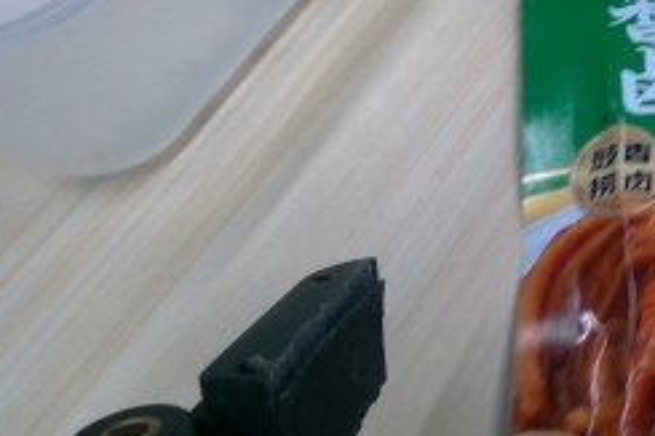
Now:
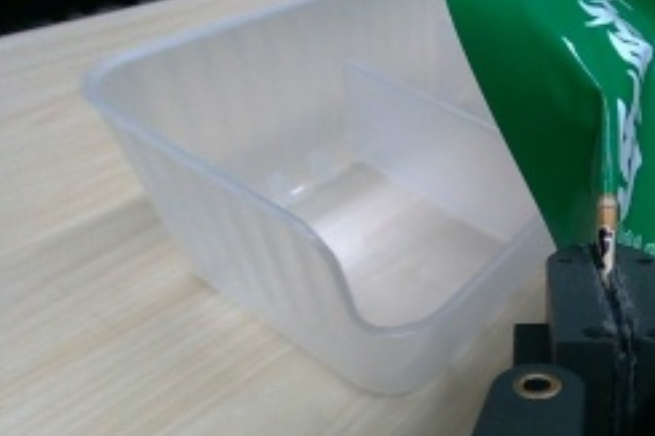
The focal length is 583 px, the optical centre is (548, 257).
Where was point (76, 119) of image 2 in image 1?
out of view
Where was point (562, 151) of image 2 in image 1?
moved
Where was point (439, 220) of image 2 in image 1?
out of view
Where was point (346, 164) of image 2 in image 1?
out of view
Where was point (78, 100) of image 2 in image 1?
out of view
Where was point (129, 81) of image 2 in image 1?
out of view
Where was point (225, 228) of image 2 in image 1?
out of view
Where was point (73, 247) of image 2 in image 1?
out of view
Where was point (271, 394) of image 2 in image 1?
out of view
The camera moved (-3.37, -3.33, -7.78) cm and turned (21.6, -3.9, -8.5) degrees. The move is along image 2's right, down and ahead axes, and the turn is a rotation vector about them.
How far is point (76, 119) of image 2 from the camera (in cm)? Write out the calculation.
Same point in image 1: out of view, so can't triangulate
Depth by eye ~ 32.2 cm
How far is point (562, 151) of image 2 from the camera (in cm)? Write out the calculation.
Same point in image 1: it moved, so can't triangulate
Depth by eye ~ 12.0 cm
